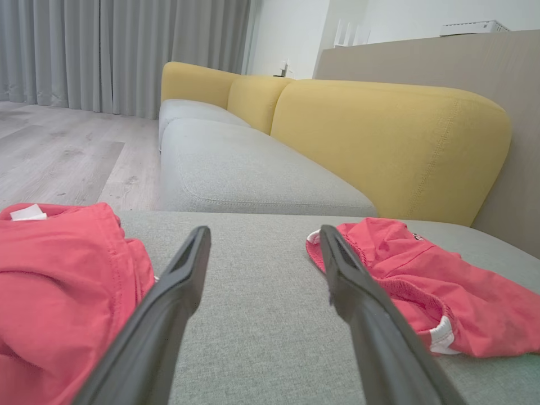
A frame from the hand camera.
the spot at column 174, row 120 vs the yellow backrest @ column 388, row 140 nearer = the yellow backrest @ column 388, row 140
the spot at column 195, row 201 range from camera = 59 cm
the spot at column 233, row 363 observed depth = 19 cm
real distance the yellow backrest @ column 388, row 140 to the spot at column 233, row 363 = 81 cm
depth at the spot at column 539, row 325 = 26 cm
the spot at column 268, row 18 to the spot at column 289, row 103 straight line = 176 cm
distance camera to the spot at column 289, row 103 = 150 cm
